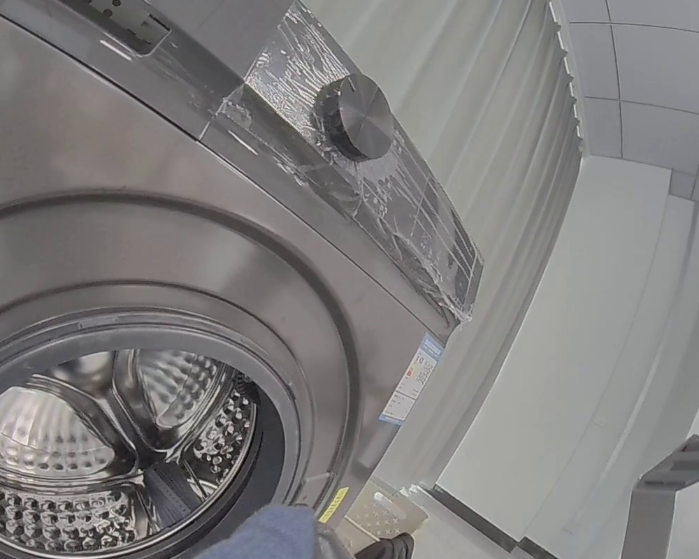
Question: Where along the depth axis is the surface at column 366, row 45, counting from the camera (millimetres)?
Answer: Somewhere near 910 mm.

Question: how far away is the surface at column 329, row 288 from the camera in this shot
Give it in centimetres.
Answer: About 27.6 cm.

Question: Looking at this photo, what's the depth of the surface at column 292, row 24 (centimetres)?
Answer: 20.2 cm, roughly.

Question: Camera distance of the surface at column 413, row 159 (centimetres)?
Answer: 31.3 cm from the camera.

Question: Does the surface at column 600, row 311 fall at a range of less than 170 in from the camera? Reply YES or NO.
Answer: YES

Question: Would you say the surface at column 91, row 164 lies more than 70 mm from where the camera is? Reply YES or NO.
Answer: YES

